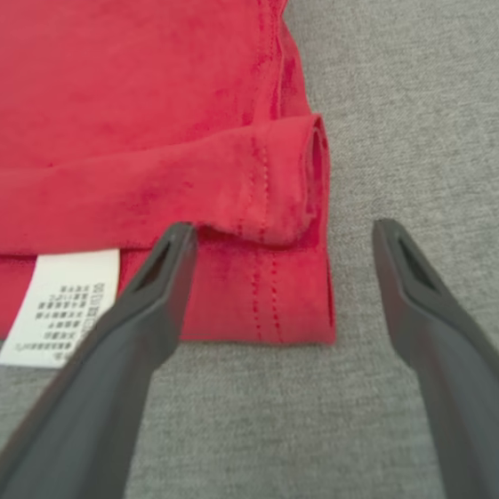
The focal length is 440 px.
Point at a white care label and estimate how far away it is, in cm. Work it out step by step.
Location: (72, 292)
Edges: (40, 367), (86, 253)
Apparent span = sqrt((86 - 40)^2 + (367 - 253)^2) = 123 px
Real span ≈ 3.3 cm
Distance = focal length * real span / apparent span = 440 * 3.3 / 123 = 11.8 cm
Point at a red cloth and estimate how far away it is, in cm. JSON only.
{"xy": [44, 103], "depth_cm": 17.2}
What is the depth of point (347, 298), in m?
0.12
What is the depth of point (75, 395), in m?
0.06
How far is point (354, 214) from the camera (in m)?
0.13
